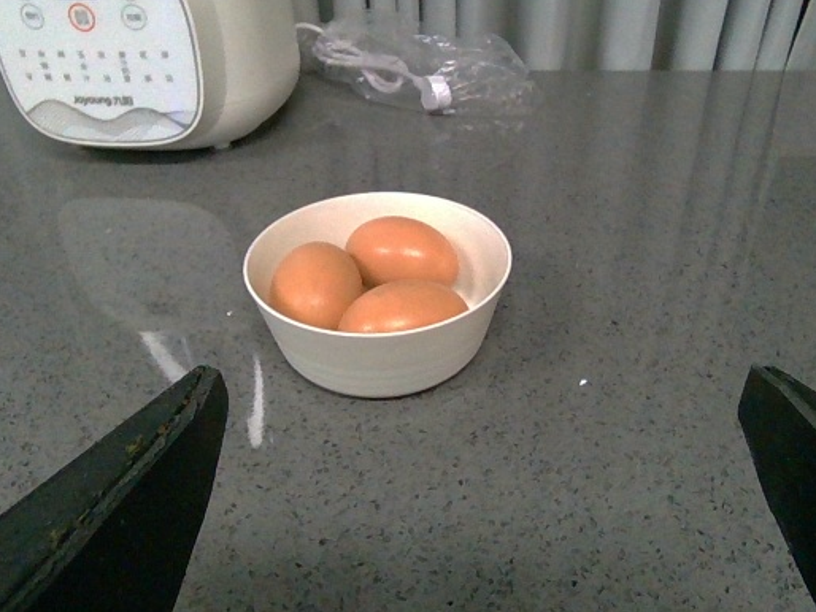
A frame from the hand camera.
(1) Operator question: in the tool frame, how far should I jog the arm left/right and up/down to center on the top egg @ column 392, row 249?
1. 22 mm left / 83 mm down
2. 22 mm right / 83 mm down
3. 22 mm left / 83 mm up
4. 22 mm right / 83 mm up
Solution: 1
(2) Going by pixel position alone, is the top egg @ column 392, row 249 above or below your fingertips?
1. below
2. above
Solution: 2
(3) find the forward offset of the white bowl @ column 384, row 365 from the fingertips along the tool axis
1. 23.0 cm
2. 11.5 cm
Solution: 2
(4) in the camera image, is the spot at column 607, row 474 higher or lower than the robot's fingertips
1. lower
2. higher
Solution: 1
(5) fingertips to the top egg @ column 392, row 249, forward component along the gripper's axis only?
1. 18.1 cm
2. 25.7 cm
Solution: 1
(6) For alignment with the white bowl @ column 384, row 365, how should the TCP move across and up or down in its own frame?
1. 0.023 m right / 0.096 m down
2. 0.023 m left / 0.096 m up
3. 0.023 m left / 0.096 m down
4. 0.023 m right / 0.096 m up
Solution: 3
